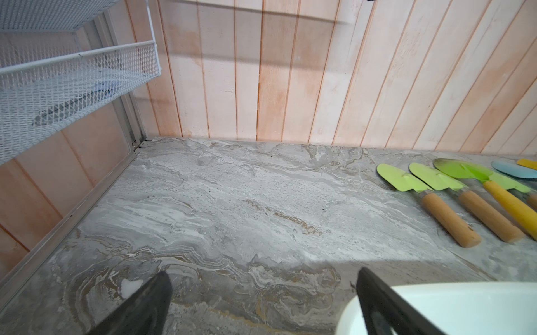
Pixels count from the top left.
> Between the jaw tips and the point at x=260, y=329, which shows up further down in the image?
the point at x=260, y=329
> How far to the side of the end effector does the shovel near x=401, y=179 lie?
right: 24.5 cm
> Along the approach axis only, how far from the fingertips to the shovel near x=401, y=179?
22.8 cm
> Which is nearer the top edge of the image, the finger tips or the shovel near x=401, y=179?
the shovel near x=401, y=179
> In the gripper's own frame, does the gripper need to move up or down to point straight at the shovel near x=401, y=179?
down
